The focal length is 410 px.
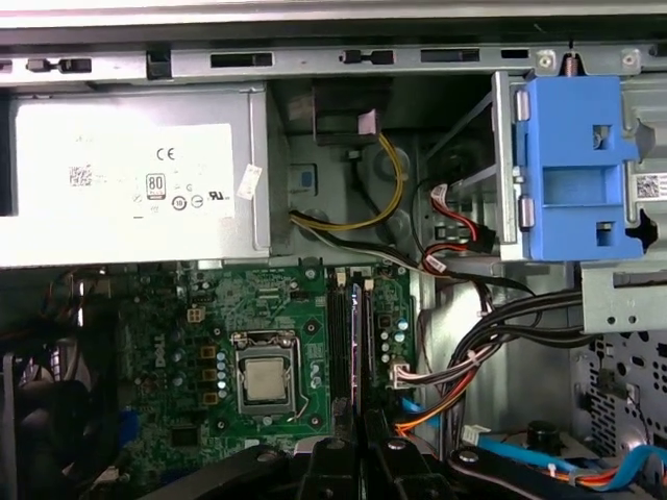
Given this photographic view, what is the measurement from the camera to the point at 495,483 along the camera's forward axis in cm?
9.0

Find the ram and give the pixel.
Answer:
(354, 345)

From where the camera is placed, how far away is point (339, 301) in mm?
326

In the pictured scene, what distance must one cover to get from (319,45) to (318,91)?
1.9cm

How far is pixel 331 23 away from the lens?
0.17 m

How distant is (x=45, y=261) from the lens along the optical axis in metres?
0.19

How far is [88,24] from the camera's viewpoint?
0.553 ft

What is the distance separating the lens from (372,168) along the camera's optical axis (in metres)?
0.34

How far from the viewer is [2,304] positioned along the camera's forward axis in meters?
0.21

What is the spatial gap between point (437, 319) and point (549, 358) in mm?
107

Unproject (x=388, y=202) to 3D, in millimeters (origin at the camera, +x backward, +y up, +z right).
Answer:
(-343, 43, 45)

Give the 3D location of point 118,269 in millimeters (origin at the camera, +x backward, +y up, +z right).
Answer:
(-321, -12, -169)

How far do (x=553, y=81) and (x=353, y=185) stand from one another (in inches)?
7.16

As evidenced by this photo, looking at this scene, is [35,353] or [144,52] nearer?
[144,52]

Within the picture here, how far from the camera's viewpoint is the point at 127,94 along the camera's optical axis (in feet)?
0.61

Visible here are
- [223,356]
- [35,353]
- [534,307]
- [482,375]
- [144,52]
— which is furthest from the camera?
[482,375]

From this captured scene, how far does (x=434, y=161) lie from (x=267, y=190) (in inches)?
6.95

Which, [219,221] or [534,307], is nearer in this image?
[219,221]
